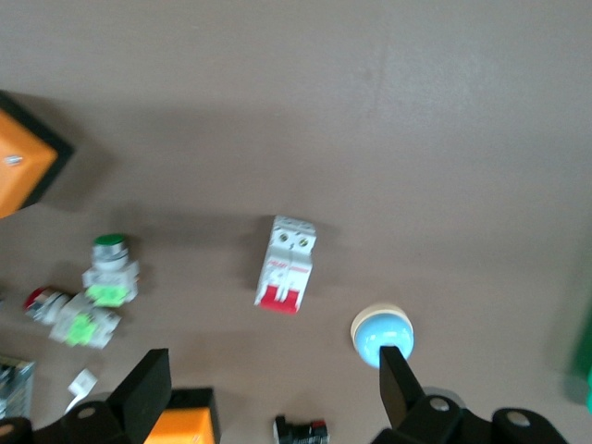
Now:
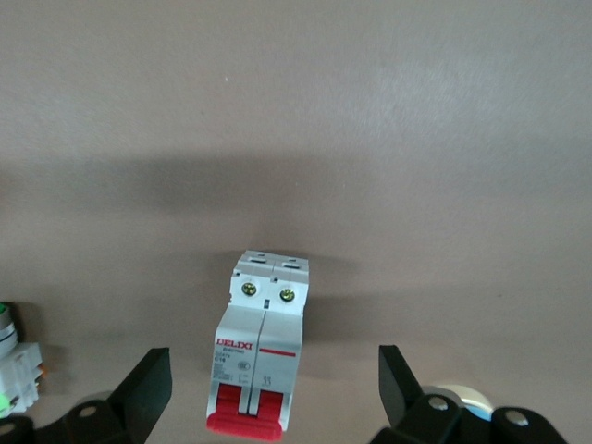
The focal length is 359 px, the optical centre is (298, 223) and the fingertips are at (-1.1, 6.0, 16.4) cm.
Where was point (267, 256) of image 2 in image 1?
[290, 220]
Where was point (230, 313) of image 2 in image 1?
[272, 249]
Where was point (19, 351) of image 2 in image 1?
[128, 265]
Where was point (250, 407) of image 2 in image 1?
[281, 296]
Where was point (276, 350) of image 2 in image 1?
[298, 268]
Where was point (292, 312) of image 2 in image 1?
[305, 251]
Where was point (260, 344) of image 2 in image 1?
[290, 265]
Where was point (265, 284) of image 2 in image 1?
[293, 235]
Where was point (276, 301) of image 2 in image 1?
[297, 244]
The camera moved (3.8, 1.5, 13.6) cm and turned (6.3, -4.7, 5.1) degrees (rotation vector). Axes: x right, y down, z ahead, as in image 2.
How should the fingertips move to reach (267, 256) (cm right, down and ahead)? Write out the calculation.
In image 1: (290, 220)
Lens distortion: small
Corrected for the turn = (290, 220) rotated by (-6.3, 4.7, -5.1) degrees = (321, 259)
Shift in x = 321 - 267 = 54 px
Pixels from centre = 321 - 298 = 23 px
Depth = (focal length · move right - pixels from centre · move ahead) / shift = (359 · 3.8 - 23 · 13.6) / 54 = (1364.2 - 312.8) / 54 = 1051.4 / 54 = 19.5 cm
Right of the camera = (x - centre x) · depth / focal length = (267 - 298) · 19.5 / 359 = -1.7 cm
Down from the camera = (y - centre y) · depth / focal length = (256 - 223) · 19.5 / 359 = 1.8 cm
Offset = (right, down, depth) - fingertips = (-1.7, 1.8, 19.5) - (-1.1, 6.0, 16.4) = (-0.6, -4.2, 3.1) cm
Between the fingers? no
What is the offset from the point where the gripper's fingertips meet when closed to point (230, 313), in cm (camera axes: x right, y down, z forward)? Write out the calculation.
In image 1: (272, 249)
Lens distortion: small
Corrected for the turn = (272, 249) rotated by (-6.3, 4.7, -5.1) degrees = (306, 290)
Shift in x = 306 - 230 = 76 px
Pixels from centre = 306 - 298 = 8 px
Depth = (focal length · move right - pixels from centre · move ahead) / shift = (359 · 3.8 - 8 · 13.6) / 76 = (1364.2 - 108.8) / 76 = 1255.4 / 76 = 16.5 cm
Right of the camera = (x - centre x) · depth / focal length = (230 - 298) · 16.5 / 359 = -3.1 cm
Down from the camera = (y - centre y) · depth / focal length = (313 - 223) · 16.5 / 359 = 4.1 cm
Offset = (right, down, depth) - fingertips = (-3.1, 4.1, 16.5) - (-1.1, 6.0, 16.4) = (-2.0, -1.9, 0.1) cm
Between the fingers? no
